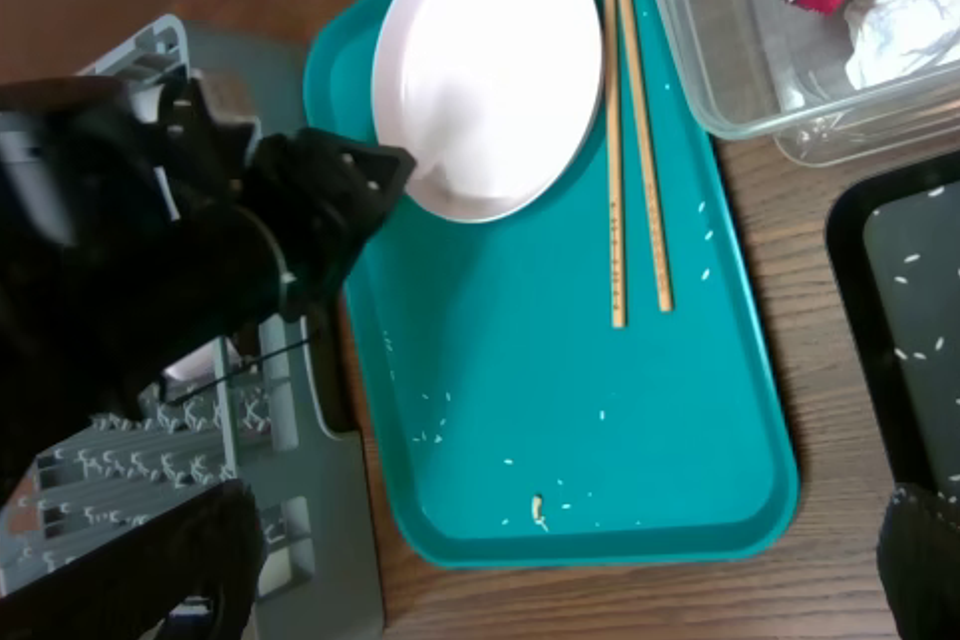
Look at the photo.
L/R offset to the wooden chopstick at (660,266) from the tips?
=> 5.0 cm to the right
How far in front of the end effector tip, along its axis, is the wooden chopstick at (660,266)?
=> about 26.6 cm
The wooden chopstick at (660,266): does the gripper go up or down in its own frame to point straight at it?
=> down
